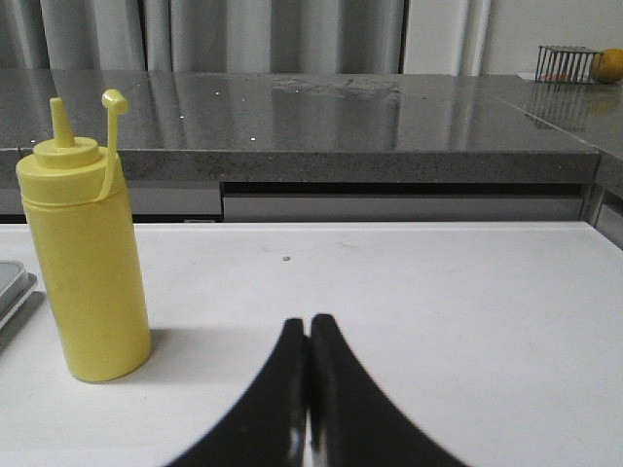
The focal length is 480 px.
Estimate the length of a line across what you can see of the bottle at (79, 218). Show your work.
Actual span ≈ 17.9 cm
Edges: (71, 129), (95, 380)
Span in the image = √((95 - 71)² + (380 - 129)²) = 252 px
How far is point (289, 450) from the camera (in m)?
0.064
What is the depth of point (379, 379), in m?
0.361
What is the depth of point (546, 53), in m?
1.055
